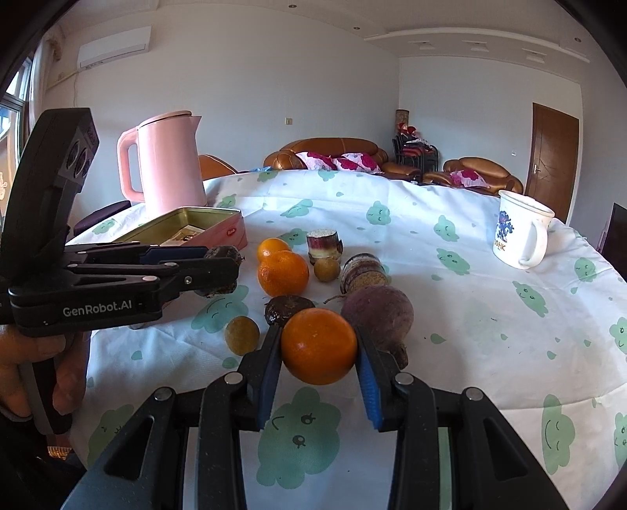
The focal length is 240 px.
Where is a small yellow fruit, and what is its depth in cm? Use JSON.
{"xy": [325, 268], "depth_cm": 23.5}
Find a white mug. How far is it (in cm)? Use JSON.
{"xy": [521, 236], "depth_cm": 23.8}
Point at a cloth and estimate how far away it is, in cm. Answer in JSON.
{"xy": [477, 333], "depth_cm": 16.9}
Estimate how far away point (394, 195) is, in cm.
40.7
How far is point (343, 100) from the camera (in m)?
2.934
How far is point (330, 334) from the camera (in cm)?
9.7
